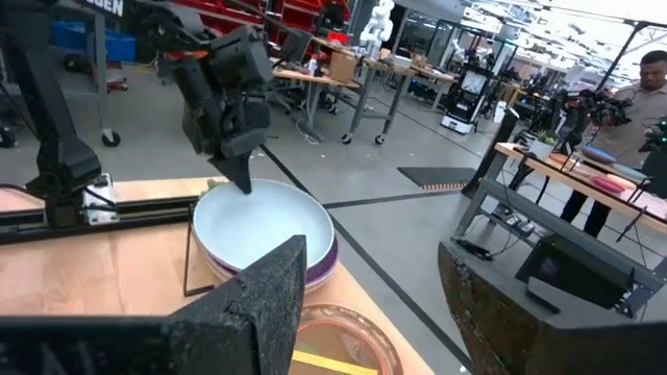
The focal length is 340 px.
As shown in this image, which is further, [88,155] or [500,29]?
[500,29]

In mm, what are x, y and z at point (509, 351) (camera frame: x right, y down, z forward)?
(36, 33, 68)

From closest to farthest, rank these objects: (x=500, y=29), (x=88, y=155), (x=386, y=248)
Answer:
(x=88, y=155), (x=386, y=248), (x=500, y=29)

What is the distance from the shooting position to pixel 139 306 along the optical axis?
0.537 m

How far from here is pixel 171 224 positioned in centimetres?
72.6

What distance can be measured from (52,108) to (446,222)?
2.994m

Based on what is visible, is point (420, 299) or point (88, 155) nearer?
point (88, 155)

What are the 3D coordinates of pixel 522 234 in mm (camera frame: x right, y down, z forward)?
(1514, 359, 2698)

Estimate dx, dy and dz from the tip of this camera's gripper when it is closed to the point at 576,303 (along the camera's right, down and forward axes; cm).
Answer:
(3.5, 0.3, -4.7)

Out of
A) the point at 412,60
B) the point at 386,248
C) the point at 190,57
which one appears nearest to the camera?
the point at 190,57

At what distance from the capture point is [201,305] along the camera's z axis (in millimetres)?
63

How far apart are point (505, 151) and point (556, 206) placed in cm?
135.7

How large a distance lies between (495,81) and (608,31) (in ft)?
4.808

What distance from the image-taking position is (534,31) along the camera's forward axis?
16.359 ft

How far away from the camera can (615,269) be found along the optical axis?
1.909 metres

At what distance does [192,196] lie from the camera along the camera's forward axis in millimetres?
799

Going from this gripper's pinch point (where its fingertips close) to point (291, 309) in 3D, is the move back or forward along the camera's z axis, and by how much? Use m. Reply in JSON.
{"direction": "back", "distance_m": 0.023}

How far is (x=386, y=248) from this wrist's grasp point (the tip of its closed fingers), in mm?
2391

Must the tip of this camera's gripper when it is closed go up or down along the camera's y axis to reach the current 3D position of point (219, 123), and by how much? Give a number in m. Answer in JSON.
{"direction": "up", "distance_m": 0.114}

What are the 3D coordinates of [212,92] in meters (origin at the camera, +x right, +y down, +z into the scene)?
(-0.171, -0.137, 0.467)

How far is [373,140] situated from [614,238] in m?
2.721

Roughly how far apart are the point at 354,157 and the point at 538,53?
3495 mm

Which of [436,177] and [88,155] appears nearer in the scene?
[88,155]

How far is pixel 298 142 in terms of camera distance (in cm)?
372.0

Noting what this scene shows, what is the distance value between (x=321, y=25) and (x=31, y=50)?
4.832 metres

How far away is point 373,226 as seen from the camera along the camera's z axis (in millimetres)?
2648

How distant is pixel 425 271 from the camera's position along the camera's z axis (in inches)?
92.12
